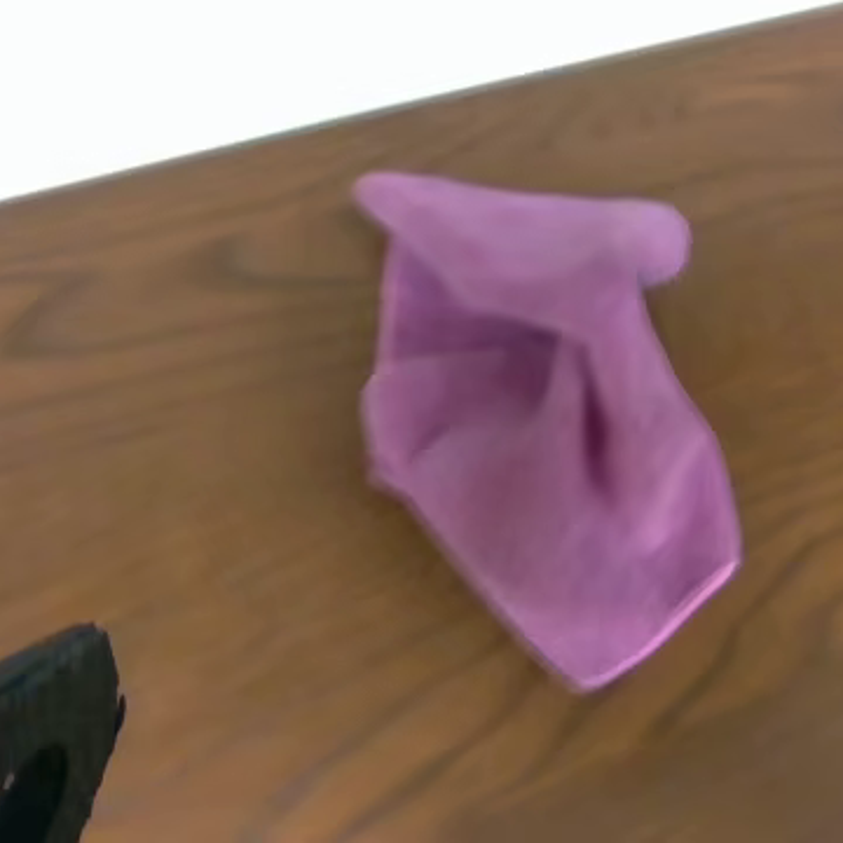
Operator: The cloth at (542, 441): nearer than 0.1 m to the end effector's fingertips? Answer in JSON.
Robot: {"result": false}
